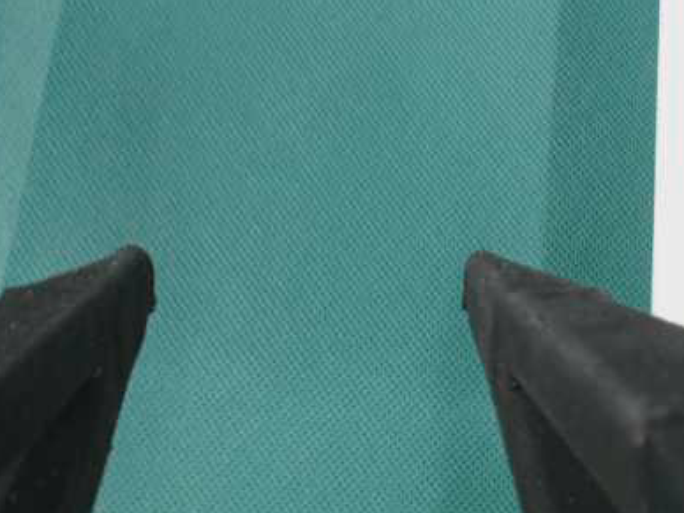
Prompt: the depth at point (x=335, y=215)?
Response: Point (x=335, y=215) is at a depth of 0.260m.

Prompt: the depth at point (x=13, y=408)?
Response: Point (x=13, y=408) is at a depth of 0.102m.

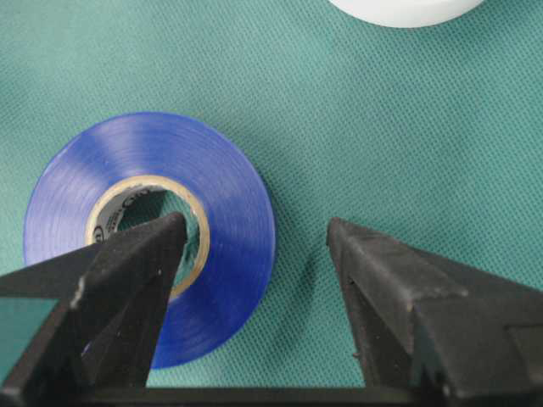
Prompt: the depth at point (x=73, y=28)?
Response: Point (x=73, y=28) is at a depth of 0.180m.

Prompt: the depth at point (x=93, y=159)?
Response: Point (x=93, y=159) is at a depth of 0.155m.

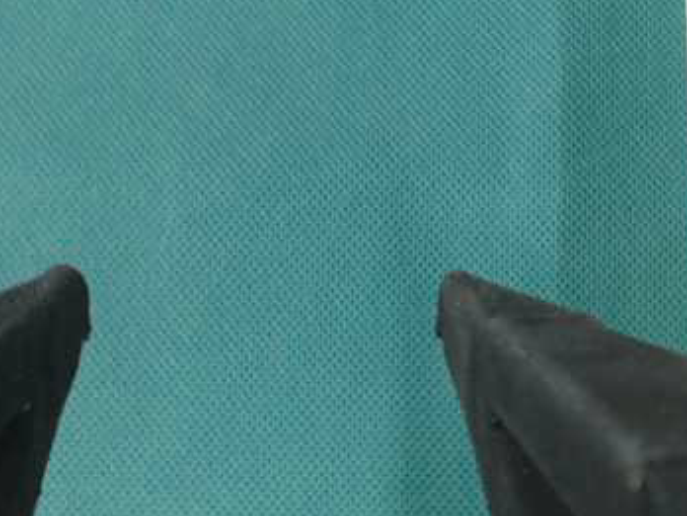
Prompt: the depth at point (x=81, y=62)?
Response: Point (x=81, y=62) is at a depth of 0.248m.

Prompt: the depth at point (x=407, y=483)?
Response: Point (x=407, y=483) is at a depth of 0.237m.

